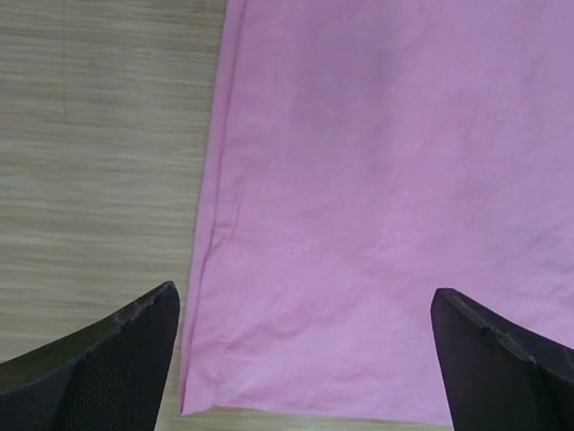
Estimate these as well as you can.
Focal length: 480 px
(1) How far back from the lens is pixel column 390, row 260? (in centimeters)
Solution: about 26.9 cm
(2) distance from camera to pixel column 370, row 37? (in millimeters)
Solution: about 227 mm
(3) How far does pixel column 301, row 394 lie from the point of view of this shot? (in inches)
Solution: about 12.0 in
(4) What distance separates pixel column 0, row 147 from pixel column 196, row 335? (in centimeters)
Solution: about 14.4 cm
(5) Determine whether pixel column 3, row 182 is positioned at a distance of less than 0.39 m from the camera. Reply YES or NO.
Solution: YES
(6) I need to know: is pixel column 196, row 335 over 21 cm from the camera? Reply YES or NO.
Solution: YES
